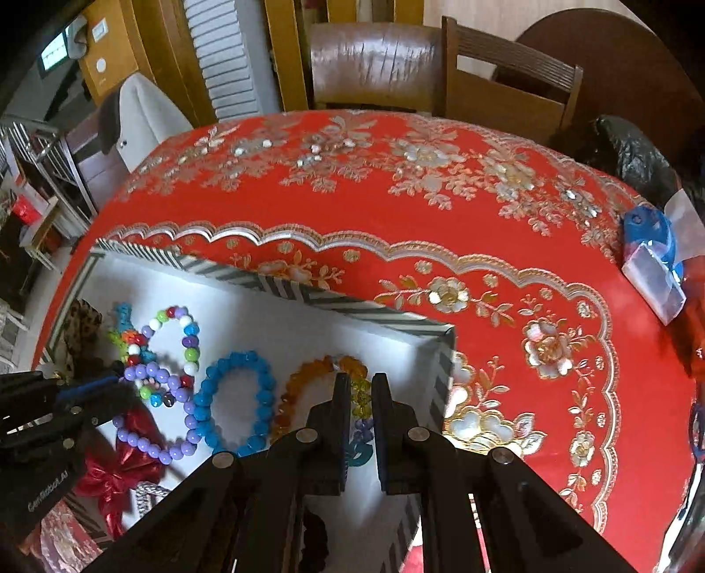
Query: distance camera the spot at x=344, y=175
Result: About 23.4 cm.
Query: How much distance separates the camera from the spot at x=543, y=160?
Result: About 26.4 cm.
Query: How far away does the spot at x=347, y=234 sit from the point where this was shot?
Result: About 20.1 cm.
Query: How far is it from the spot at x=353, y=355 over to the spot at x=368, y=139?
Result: About 25.0 cm.
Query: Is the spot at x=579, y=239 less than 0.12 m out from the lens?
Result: No.
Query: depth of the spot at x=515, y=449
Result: About 13.0 cm.
